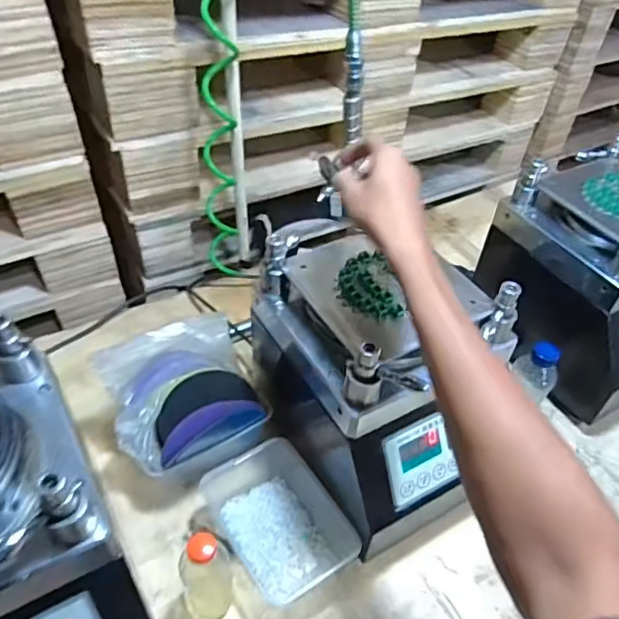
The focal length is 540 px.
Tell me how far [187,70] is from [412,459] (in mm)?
663

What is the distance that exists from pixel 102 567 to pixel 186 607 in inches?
7.64

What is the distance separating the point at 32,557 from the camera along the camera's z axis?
380 millimetres

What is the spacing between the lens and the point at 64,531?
0.39 metres

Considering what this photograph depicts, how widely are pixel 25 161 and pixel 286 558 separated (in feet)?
2.19

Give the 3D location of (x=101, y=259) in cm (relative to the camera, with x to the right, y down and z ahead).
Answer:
(-37.0, -8.4, 99.3)

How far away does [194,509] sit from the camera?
0.68 meters

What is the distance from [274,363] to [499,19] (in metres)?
0.89

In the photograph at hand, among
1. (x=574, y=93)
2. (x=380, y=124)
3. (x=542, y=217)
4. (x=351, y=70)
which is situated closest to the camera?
(x=351, y=70)

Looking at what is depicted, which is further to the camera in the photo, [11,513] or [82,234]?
[82,234]

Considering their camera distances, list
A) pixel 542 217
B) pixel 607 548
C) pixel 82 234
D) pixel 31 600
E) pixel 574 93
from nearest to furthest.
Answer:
pixel 607 548 → pixel 31 600 → pixel 542 217 → pixel 82 234 → pixel 574 93

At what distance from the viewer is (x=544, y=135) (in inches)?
56.63

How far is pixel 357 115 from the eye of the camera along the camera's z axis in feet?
2.12

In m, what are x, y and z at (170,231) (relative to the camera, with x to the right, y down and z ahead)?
(-0.248, -0.135, 0.998)

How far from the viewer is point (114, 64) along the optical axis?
79.3cm

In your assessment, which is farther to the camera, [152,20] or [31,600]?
[152,20]

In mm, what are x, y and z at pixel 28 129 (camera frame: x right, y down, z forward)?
(-392, -248, 796)

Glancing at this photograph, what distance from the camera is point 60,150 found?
2.739 feet

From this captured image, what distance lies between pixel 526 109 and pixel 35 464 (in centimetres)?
131.5

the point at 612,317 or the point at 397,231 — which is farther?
the point at 612,317

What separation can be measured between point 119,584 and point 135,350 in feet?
0.99

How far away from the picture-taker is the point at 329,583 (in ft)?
1.96

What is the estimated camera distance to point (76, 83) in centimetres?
89.0
